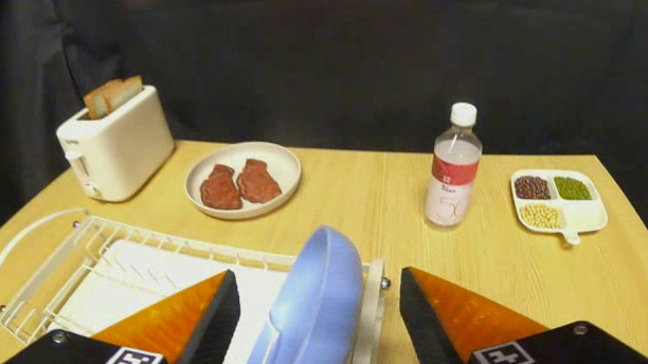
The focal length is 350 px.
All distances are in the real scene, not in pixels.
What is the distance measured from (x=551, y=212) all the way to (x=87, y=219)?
63.0cm

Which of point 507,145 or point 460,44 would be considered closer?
point 460,44

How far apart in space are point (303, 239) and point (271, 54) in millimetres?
419

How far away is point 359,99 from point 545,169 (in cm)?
38.3

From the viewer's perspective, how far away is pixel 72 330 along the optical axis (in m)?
0.309

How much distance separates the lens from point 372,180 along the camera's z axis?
0.552 meters

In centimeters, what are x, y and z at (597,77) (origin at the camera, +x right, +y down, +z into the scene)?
(53.2, -20.2, 48.4)

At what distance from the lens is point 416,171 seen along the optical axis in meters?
0.556

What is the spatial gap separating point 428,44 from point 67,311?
2.433ft

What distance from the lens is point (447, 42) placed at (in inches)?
21.09

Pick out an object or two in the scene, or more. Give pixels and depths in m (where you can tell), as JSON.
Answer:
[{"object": "bottle", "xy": [452, 167], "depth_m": 0.370}, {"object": "toaster", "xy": [115, 143], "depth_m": 0.489}, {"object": "dish rack", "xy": [73, 268], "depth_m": 0.401}, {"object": "blue plate", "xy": [301, 331]}, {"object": "table", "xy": [559, 289], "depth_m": 0.329}, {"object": "divided tray", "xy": [559, 201], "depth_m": 0.417}]

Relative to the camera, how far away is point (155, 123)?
0.590m

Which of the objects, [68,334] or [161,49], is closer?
[68,334]

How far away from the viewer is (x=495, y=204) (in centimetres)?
46.7

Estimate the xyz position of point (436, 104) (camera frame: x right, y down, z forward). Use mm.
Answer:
(215, -164, 617)

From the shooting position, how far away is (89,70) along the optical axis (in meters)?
0.746

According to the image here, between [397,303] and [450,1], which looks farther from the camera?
[450,1]

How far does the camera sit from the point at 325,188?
54.7 cm
